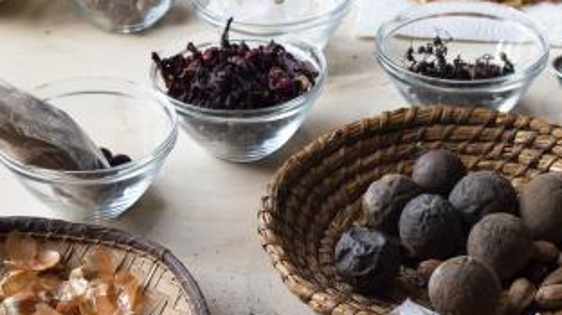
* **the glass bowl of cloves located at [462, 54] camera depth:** 1.74 m
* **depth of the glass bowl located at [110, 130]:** 1.65 m
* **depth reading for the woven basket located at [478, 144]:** 1.57 m
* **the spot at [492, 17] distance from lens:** 1.76 m
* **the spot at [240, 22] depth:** 1.77 m
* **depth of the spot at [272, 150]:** 1.62 m
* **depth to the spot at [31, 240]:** 1.49 m
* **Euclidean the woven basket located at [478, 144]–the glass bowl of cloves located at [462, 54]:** 0.19 m
